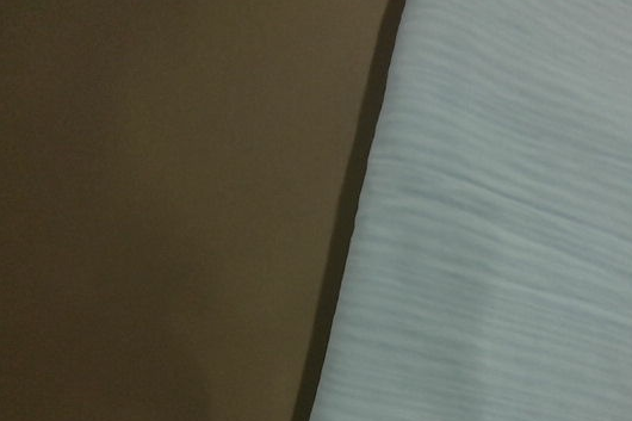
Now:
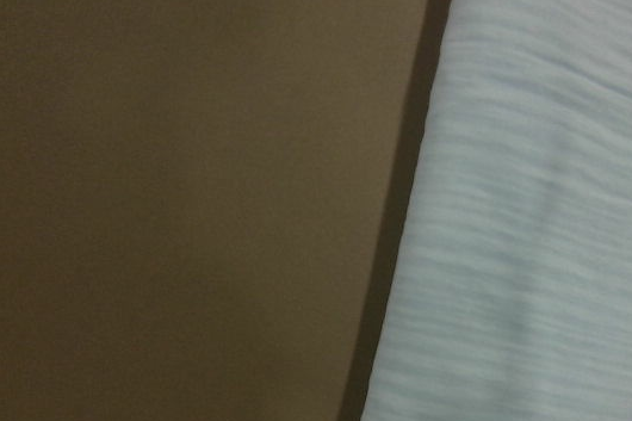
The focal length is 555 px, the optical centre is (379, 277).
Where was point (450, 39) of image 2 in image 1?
[373, 159]
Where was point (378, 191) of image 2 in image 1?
[313, 282]
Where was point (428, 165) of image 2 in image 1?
[355, 260]
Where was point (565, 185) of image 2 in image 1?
[467, 276]
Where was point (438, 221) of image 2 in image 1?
[362, 307]
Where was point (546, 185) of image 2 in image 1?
[451, 276]
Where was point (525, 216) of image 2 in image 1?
[434, 302]
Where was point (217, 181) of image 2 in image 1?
[179, 277]
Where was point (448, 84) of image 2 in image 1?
[372, 195]
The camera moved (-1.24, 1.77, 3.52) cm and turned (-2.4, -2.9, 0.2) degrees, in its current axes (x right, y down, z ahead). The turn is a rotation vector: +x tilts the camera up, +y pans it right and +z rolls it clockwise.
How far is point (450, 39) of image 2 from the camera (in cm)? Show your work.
Same point in image 1: (373, 159)
Lens distortion: small
Without the rotation = (373, 159) rotated by (2.4, 2.9, -0.2) degrees = (401, 134)
Parallax in y = 134 − 39 = 95 px
Pixels from centre = 134 − 277 = -143 px
Depth = (focal length × move down − pixels from centre × move ahead) / parallax = (555 × 1.77 − (-143) × 3.52) / 95 = (982.35 − (-503.36)) / 95 = 1485.71 / 95 = 15.6 cm
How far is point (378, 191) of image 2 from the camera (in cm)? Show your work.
Same point in image 1: (313, 282)
Lens distortion: small
Without the rotation = (313, 282) rotated by (2.4, 2.9, -0.2) degrees = (341, 259)
Parallax in y = 259 − 191 = 68 px
Pixels from centre = 259 − 277 = -18 px
Depth = (focal length × move down − pixels from centre × move ahead) / parallax = (555 × 1.77 − (-18) × 3.52) / 68 = (982.35 − (-63.36)) / 68 = 1045.71 / 68 = 15.4 cm
